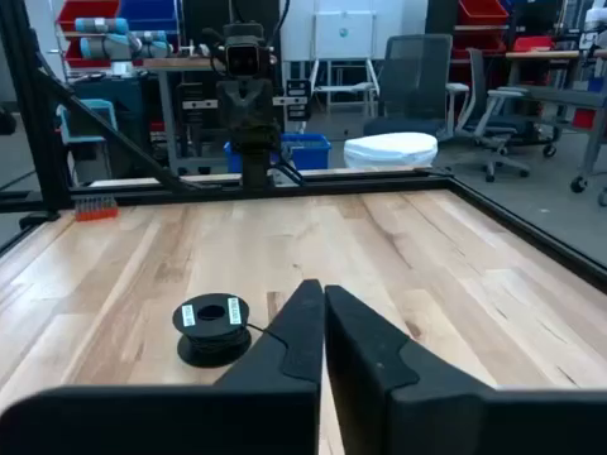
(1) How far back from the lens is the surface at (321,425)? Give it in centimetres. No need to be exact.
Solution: 29 centimetres
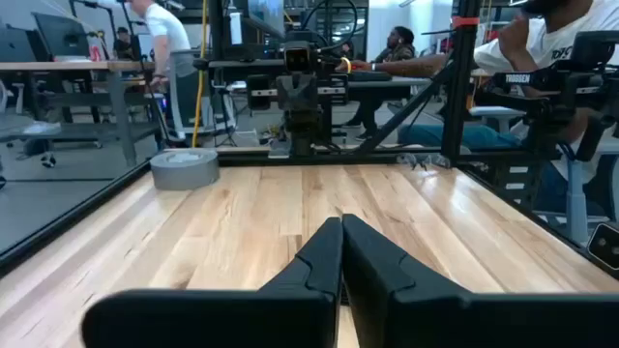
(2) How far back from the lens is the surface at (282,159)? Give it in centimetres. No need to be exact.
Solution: 77 centimetres
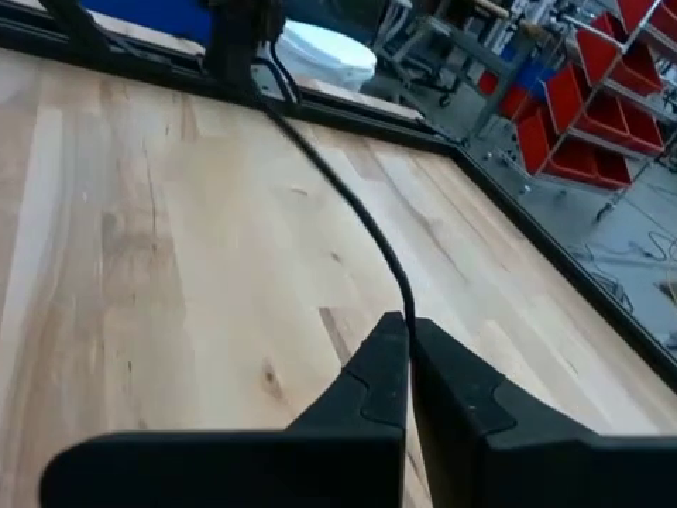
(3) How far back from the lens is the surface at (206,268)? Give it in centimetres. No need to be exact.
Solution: 31 centimetres
